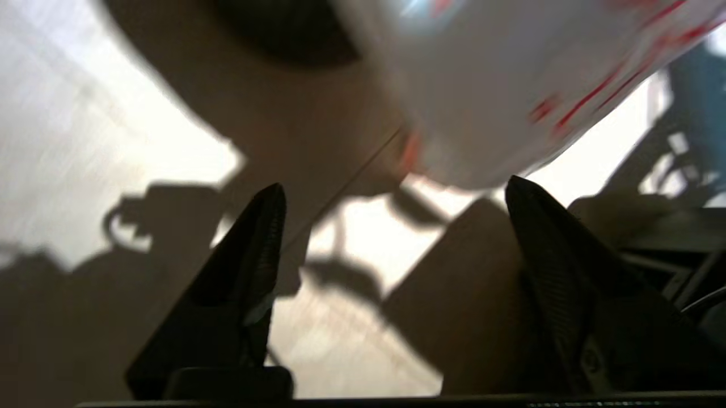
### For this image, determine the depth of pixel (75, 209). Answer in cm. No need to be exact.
28

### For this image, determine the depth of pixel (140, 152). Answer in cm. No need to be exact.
29

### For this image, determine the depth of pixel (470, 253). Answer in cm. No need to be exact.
41

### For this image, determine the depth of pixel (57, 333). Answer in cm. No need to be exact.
29

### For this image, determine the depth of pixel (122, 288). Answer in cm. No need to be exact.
30

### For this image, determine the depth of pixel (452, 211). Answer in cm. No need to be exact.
40

